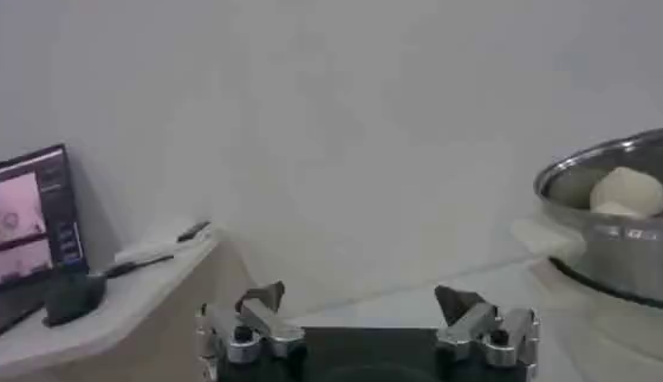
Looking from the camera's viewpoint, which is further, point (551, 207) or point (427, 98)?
point (427, 98)

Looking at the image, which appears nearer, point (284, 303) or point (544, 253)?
point (544, 253)

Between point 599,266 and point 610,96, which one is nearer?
point 599,266

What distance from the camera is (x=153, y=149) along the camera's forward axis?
0.76m

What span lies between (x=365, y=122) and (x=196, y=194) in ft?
1.18

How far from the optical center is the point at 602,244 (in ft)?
1.03

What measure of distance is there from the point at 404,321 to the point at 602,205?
35.2 centimetres

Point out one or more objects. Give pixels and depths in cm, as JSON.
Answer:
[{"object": "monitor", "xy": [19, 220], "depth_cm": 75.6}]

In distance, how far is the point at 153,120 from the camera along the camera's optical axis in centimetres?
74.8

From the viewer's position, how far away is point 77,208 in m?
0.75

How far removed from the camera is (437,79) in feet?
2.20

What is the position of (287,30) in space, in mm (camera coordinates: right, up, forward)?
(-76, 280, 683)

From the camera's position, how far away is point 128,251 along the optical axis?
770 mm

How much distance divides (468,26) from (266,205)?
0.48m

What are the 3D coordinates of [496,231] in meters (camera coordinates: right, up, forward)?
(0.307, -0.075, 0.714)

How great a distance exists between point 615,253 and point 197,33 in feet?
2.29

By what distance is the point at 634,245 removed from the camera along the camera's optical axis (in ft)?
0.95

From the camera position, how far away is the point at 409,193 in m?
0.72
